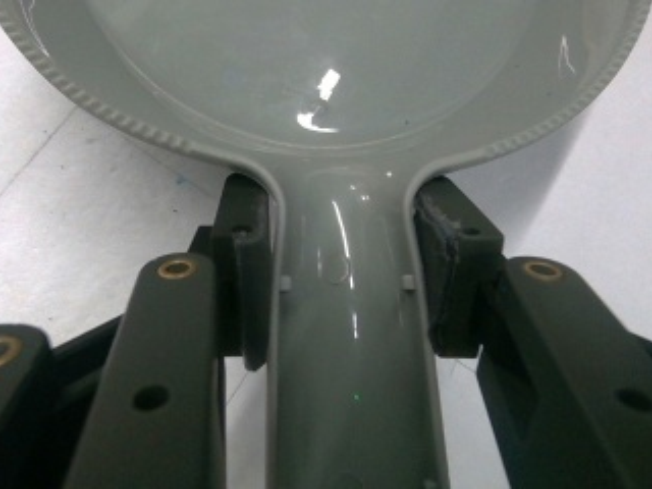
Q1. Depth of the point at (567, 294) from the viewer?
(A) 239 millimeters
(B) 131 millimeters
(C) 436 millimeters
(D) 72 millimeters
A1. D

Q2. Depth of the point at (106, 298) minus depth of the point at (496, 359)?
(A) 75 millimeters
(B) 129 millimeters
(C) 25 millimeters
(D) 44 millimeters
A2. D

Q3. Farther one, the point at (86, 392) or the point at (545, 53)?
(A) the point at (86, 392)
(B) the point at (545, 53)
A3. B

Q4. So is the point at (422, 367) further from the camera than 200 millimeters, would you say?
(A) Yes
(B) No
A4. B

Q5. how far away is the point at (241, 111) from the camera in this shot
(A) 120 millimeters
(B) 219 millimeters
(C) 65 millimeters
(D) 36 millimeters
A5. A

